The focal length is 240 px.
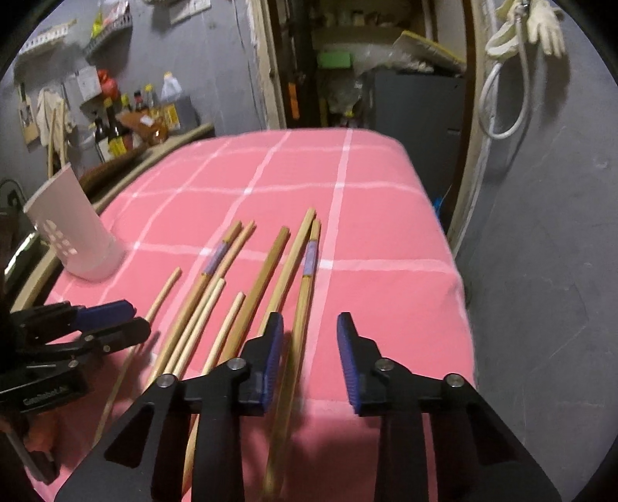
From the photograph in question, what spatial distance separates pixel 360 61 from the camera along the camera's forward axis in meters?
0.88

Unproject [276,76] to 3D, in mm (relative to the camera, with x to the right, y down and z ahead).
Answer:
(-100, -604, 615)

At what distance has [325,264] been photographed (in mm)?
177

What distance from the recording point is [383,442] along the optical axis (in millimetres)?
47

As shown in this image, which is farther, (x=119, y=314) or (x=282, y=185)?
(x=282, y=185)

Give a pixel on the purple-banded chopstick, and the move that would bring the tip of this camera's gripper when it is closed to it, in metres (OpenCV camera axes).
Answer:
[309, 263], offset (0.001, -0.033, 0.044)

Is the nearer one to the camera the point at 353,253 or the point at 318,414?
the point at 318,414

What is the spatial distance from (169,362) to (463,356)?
184 mm

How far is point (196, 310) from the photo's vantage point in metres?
0.15

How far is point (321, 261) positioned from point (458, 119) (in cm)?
116.9

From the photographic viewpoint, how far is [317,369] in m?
0.12

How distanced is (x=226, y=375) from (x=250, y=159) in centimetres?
31.5

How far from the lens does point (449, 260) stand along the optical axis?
166 mm

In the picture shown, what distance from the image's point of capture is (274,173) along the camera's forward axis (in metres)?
0.28

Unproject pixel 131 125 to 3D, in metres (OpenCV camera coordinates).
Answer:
(-0.603, -0.454, 0.551)

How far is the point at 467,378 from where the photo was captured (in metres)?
0.10

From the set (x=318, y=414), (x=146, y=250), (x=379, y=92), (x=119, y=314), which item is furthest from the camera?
(x=379, y=92)

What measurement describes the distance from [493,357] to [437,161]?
93.4cm
